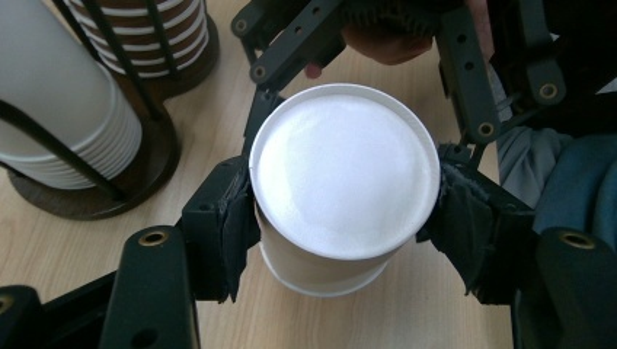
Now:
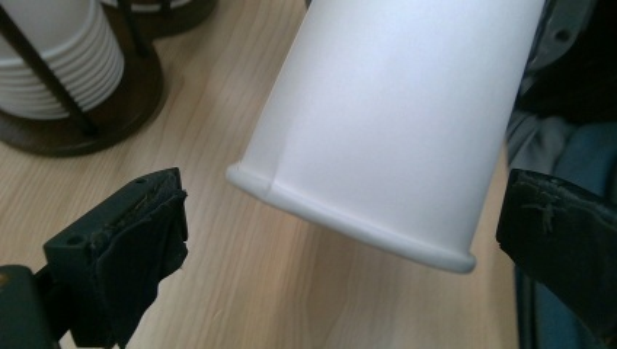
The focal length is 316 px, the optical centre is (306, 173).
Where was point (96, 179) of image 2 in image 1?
[127, 237]
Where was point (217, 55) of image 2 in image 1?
[222, 108]
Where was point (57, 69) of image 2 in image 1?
[86, 155]
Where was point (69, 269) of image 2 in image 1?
on the gripper
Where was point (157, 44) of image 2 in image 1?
[168, 104]
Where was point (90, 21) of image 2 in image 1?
[113, 109]
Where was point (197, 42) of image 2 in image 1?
[203, 97]
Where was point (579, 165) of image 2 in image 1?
[568, 185]
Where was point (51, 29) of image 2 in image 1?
[82, 126]
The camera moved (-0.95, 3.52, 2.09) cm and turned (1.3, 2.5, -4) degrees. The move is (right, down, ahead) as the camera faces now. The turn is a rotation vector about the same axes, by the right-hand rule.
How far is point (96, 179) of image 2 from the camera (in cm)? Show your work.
Same point in image 1: (127, 237)
Lens distortion: small
Without the rotation = (127, 237) rotated by (-1.3, -2.5, 4) degrees = (103, 233)
Disparity in y = 233 - 179 = 54 px
Pixels from centre = 233 - 173 = 60 px
Depth = (focal length × move down - pixels from centre × move ahead) / disparity = (316 × 3.52 - 60 × 2.09) / 54 = (1112.32 - 125.4) / 54 = 986.92 / 54 = 18.3 cm
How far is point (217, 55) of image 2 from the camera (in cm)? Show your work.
Same point in image 1: (222, 108)
Lens distortion: small
Without the rotation = (222, 108) rotated by (-1.3, -2.5, 4) degrees = (212, 108)
Disparity in y = 108 - 55 = 53 px
Pixels from centre = 108 - 173 = -65 px
Depth = (focal length × move down - pixels from centre × move ahead) / disparity = (316 × 3.52 - (-65) × 2.09) / 53 = (1112.32 - (-135.85)) / 53 = 1248.17 / 53 = 23.6 cm
